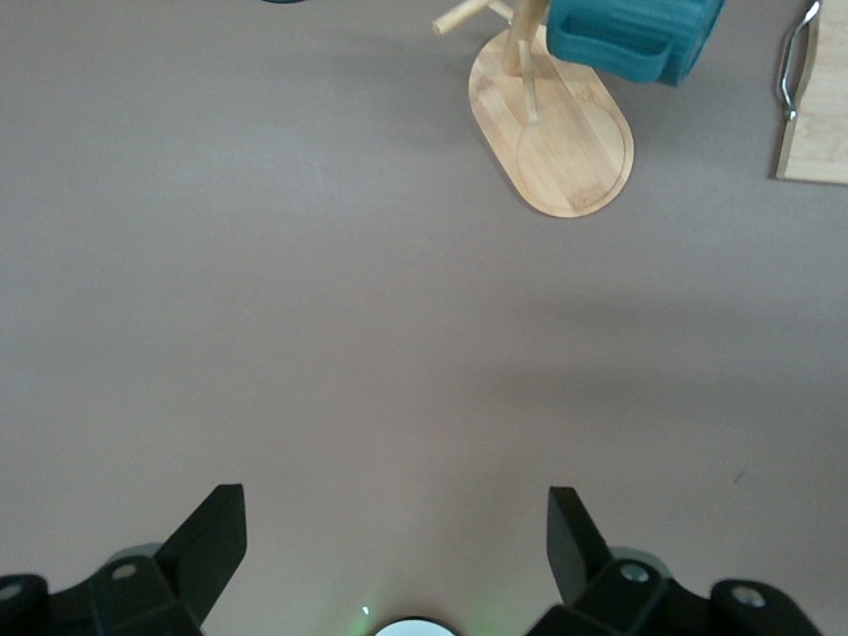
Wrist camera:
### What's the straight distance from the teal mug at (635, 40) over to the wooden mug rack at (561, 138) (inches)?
Around 9.5 in.

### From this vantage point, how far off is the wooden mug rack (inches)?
Its depth is about 22.4 in.

